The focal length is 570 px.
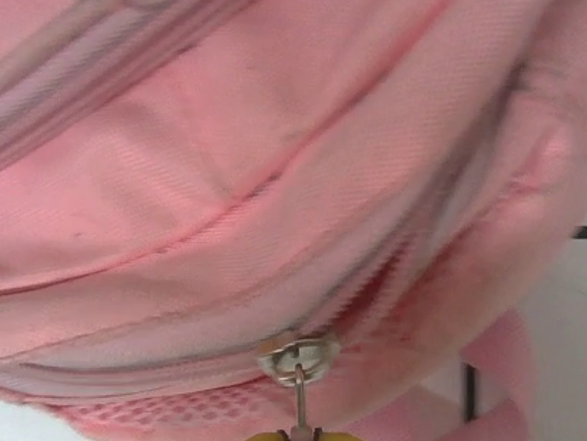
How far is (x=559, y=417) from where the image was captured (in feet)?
0.50

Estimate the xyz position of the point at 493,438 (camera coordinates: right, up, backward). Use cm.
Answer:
(5.5, -6.0, -15.1)

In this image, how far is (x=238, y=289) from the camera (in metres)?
0.13

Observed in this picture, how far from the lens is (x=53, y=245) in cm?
14.9

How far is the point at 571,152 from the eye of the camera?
0.437ft

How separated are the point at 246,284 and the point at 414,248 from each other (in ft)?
0.13

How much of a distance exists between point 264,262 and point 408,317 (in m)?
0.04

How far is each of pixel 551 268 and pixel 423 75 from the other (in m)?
0.07

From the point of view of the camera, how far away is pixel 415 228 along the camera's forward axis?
13.4 centimetres

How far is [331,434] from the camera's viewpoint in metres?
0.09

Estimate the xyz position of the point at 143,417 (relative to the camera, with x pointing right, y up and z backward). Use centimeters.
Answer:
(-4.1, -5.4, -15.2)

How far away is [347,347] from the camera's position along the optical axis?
14.2 cm

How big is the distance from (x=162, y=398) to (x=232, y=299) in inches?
1.70

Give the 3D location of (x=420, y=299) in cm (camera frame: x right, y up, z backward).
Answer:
(3.2, -2.0, -14.1)

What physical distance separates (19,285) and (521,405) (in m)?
0.14

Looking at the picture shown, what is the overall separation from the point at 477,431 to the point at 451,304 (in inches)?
1.68

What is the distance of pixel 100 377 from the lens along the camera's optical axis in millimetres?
143

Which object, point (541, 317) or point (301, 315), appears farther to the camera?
point (541, 317)

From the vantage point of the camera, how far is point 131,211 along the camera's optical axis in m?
0.14

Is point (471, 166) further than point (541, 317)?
No

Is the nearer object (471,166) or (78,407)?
(471,166)
